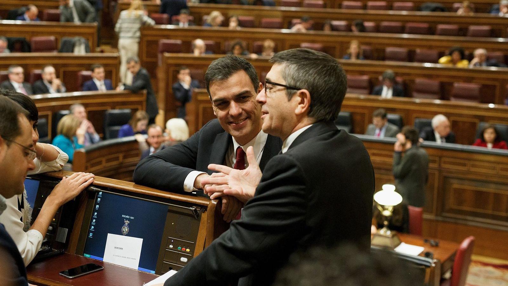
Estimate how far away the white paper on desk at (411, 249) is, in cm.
418.0
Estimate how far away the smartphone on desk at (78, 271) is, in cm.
164.0
